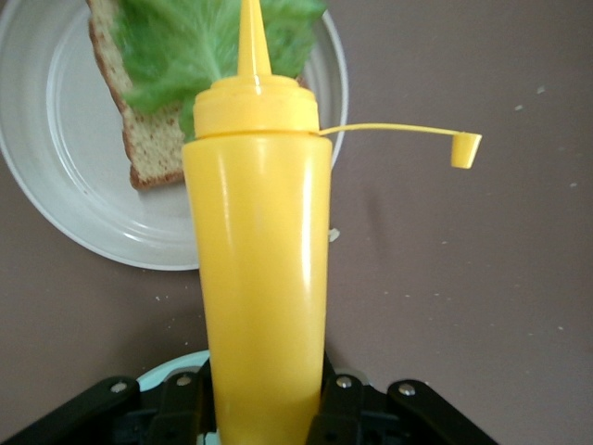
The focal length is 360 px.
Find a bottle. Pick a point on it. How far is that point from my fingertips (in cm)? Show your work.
Where the fingertips would meet: at (275, 354), depth ≈ 16.4 cm
Bottle: at (258, 161), depth ≈ 8.7 cm
Forward = object depth − fingertip depth = 8.7 − 16.4 = -7.7 cm
Right of the fingertips ≈ 0.1 cm
Down from the fingertips ≈ -7.5 cm
Straight-line distance = √(forward² + right² + down²) = √((-7.7)² + 0.1² + (-7.5)²) = 10.7 cm
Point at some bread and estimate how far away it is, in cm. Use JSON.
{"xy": [153, 136], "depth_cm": 20.5}
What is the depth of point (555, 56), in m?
0.239
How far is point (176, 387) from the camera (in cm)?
11.4
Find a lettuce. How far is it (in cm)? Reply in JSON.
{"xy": [178, 45], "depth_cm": 17.4}
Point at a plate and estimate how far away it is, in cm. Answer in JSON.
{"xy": [60, 120], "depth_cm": 21.6}
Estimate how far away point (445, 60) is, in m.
0.235
